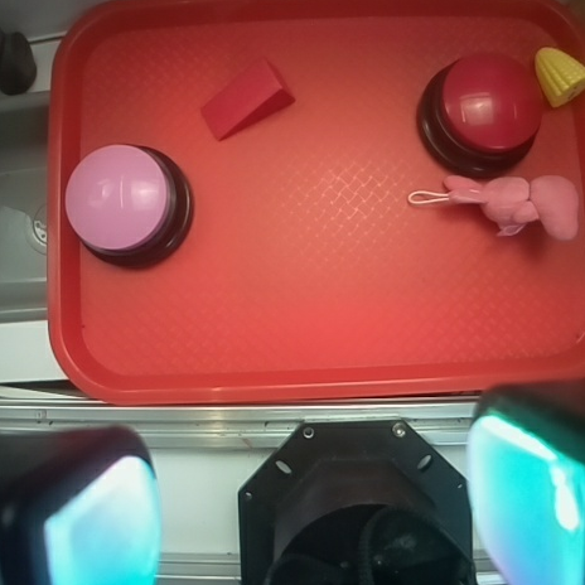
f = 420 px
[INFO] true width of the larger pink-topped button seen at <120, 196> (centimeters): 7.2
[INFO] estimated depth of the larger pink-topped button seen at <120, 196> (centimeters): 26.9
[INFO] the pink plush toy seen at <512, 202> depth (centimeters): 27.1
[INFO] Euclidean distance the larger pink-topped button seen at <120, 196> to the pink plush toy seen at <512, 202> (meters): 0.259
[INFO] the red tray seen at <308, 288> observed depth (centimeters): 29.5
